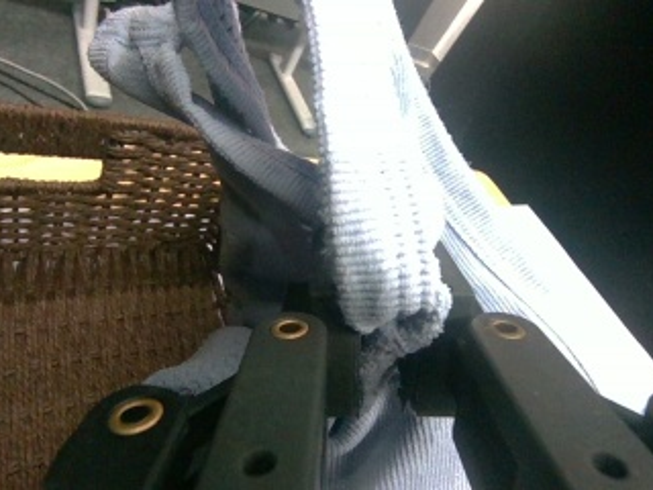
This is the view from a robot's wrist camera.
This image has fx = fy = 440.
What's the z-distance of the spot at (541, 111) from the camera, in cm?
127.4
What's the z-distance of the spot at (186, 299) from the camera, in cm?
32.5
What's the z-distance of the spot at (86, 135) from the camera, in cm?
24.0
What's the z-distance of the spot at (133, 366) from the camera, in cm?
27.9
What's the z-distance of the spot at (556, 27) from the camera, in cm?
124.2
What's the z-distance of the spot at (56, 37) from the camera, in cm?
142.9
